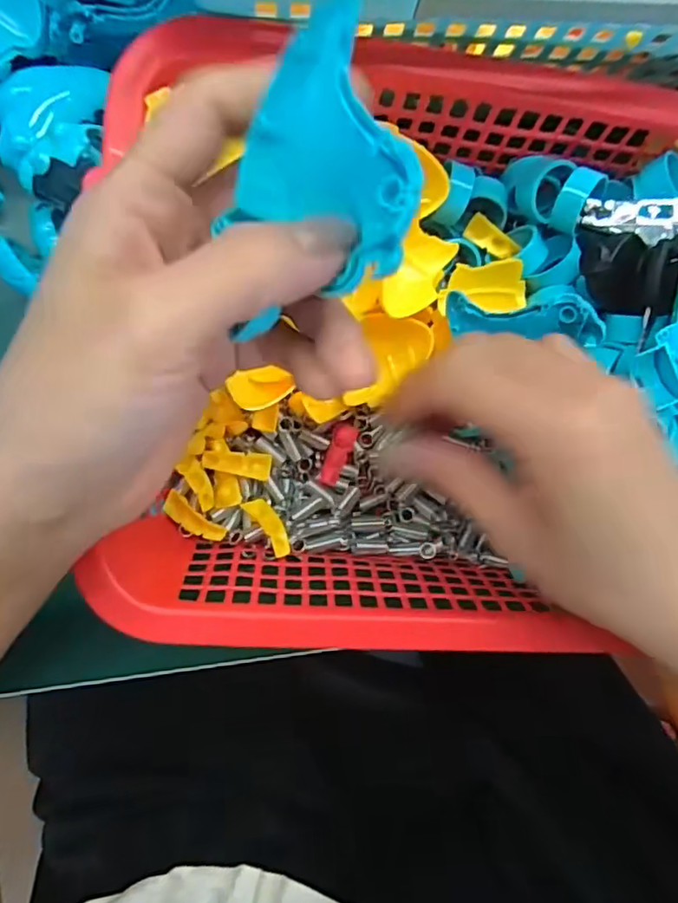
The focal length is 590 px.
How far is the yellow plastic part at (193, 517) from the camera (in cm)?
25.5
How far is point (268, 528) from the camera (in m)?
0.253
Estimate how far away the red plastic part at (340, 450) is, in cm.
27.5
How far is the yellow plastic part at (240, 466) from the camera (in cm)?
26.0
